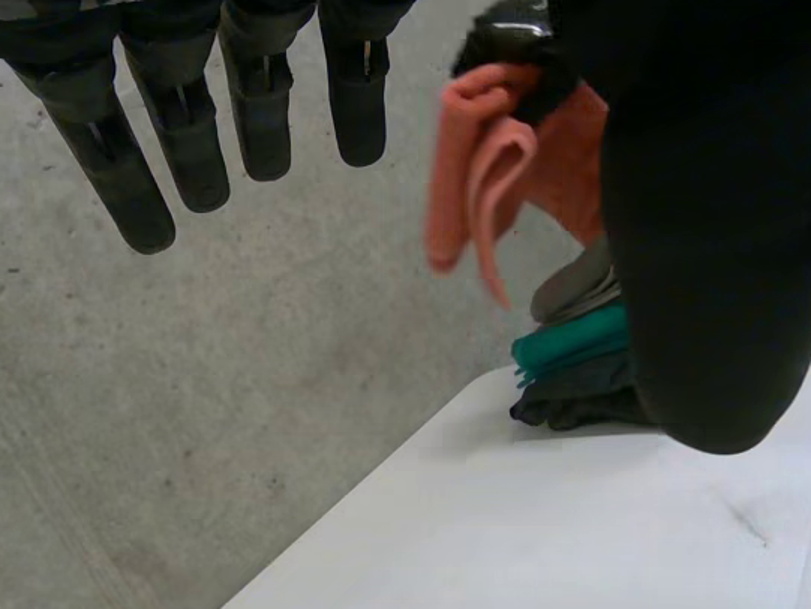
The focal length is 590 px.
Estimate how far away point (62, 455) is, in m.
0.593
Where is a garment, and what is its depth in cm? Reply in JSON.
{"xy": [585, 284], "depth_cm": 62.3}
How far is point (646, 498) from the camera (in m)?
0.459
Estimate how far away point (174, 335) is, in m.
0.693
